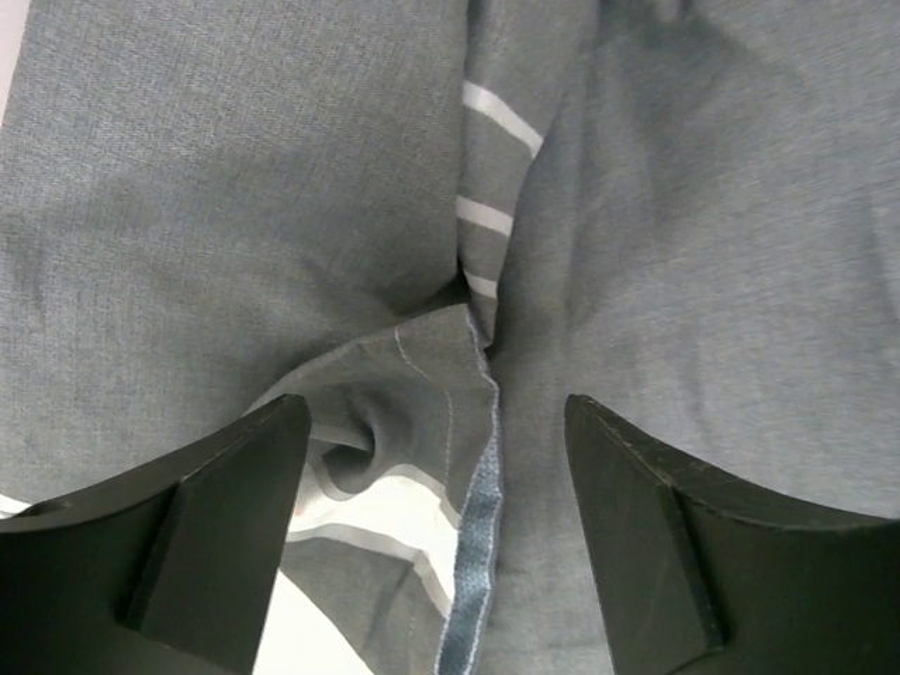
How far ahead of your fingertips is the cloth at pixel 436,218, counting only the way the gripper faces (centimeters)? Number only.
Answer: 5.0
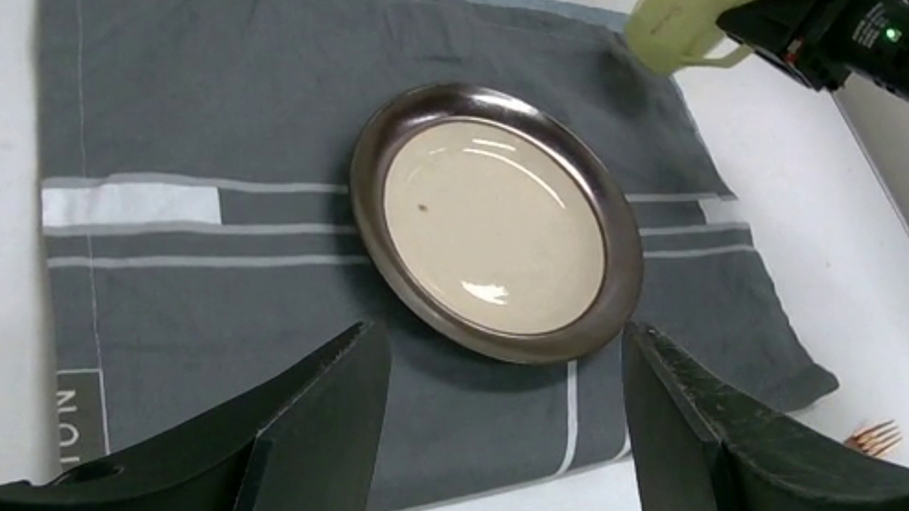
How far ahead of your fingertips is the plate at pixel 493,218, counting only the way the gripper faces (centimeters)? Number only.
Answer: 26.3
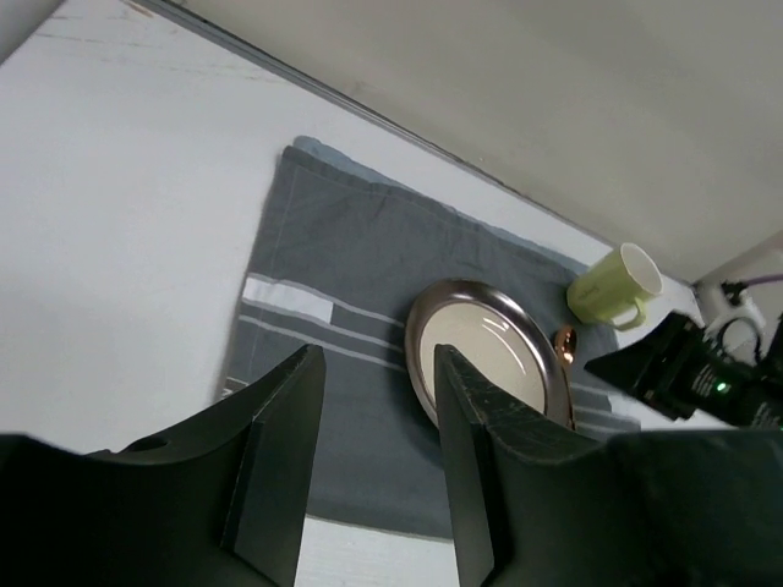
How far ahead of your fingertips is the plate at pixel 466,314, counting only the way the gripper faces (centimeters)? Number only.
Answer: 26.1
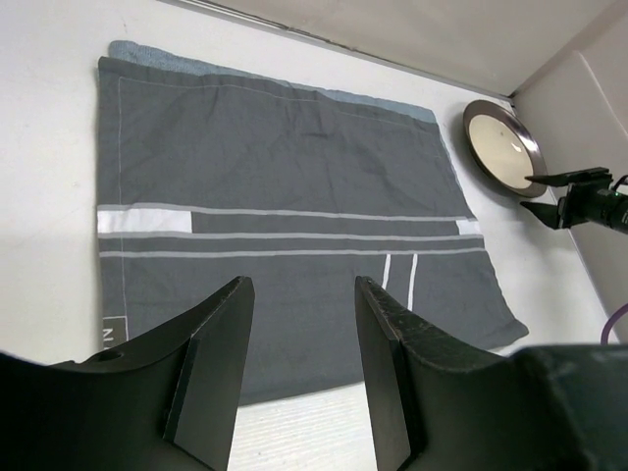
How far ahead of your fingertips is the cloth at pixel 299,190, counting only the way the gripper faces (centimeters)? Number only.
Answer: 27.7
